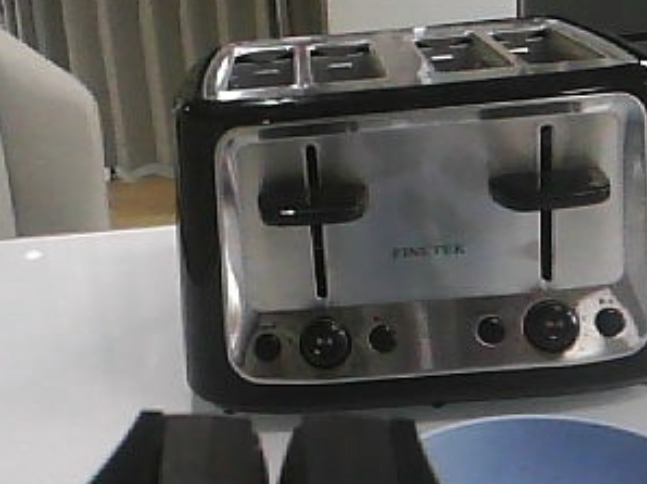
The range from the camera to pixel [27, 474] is 21 inches.
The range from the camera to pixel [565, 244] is 21 inches.
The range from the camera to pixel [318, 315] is 22 inches.
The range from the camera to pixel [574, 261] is 22 inches.
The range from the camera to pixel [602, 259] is 21 inches.
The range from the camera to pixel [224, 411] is 23 inches.
